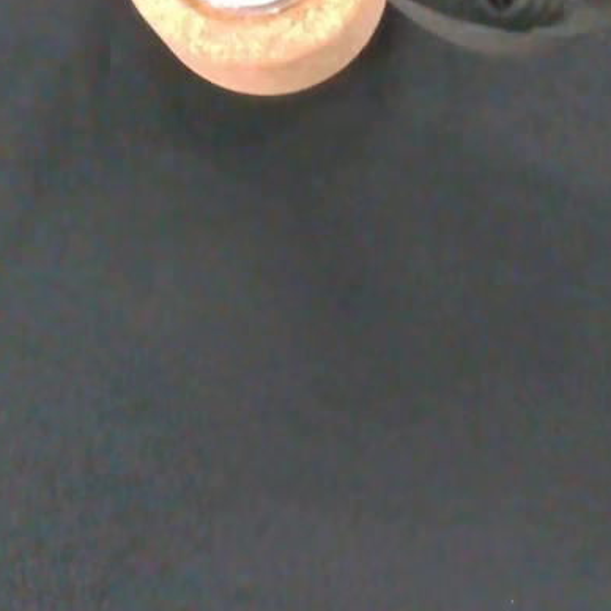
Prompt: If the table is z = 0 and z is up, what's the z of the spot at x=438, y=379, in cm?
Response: approx. 0 cm

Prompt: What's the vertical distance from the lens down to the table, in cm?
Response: approx. 30 cm

